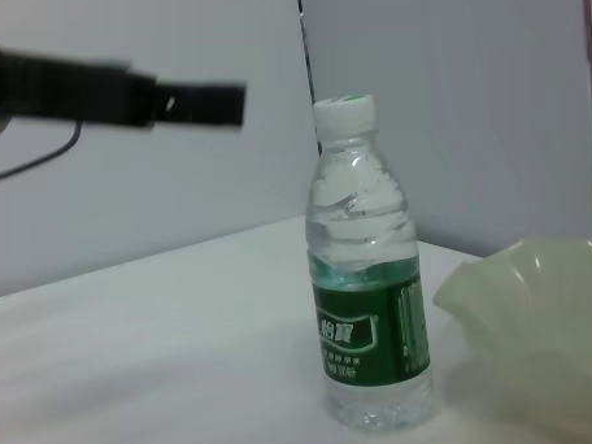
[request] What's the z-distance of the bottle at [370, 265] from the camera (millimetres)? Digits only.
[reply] 407
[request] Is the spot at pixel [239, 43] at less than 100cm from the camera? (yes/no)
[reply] yes
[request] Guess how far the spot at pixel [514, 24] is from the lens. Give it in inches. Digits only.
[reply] 24.1
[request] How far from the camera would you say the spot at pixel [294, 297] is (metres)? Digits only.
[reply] 0.663
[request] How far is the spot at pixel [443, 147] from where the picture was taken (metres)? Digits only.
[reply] 0.722
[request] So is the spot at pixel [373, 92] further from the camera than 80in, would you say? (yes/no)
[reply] no
